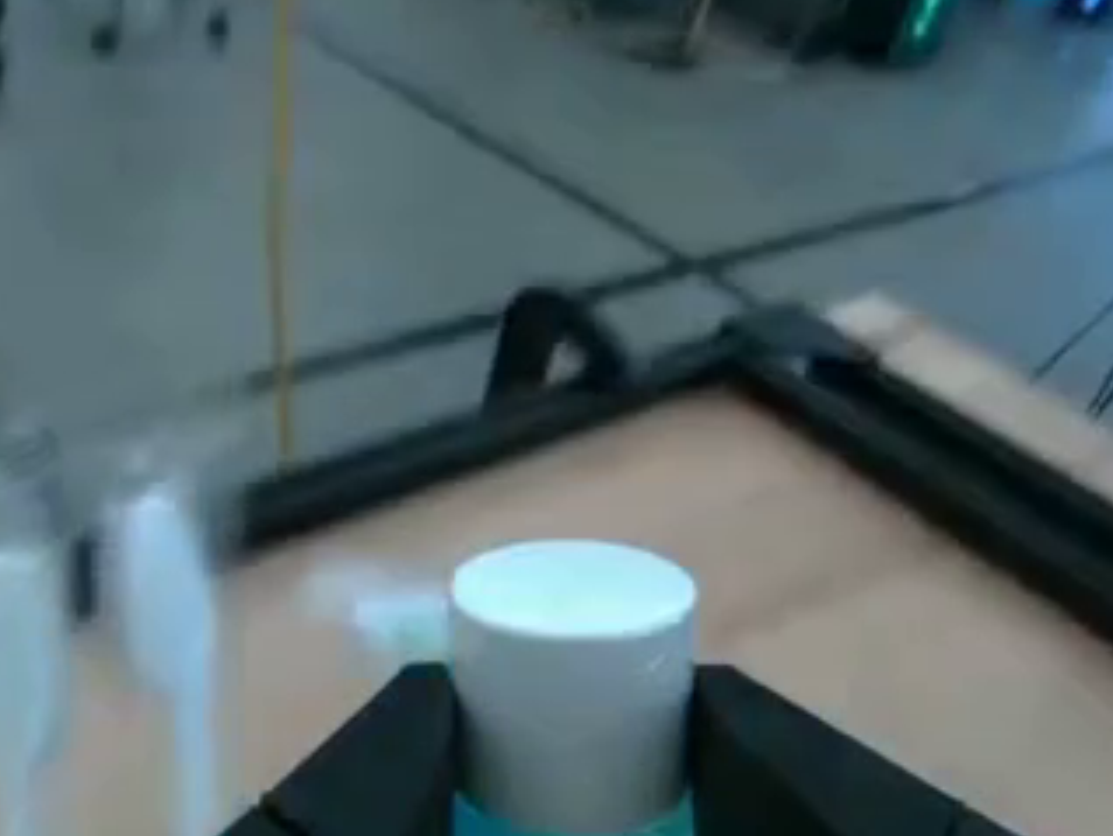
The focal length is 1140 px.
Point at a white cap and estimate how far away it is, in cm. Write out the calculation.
Pixel: (575, 606)
Opposite edges: (572, 543), (572, 834)
Span in pixels = 834 - 543 = 291 px
Real span ≈ 2.7 cm
Depth = focal length * real span / span in pixels = 1140 * 2.7 / 291 = 10.6 cm
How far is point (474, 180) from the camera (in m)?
2.87
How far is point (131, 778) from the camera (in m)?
0.32
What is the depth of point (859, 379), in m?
0.57
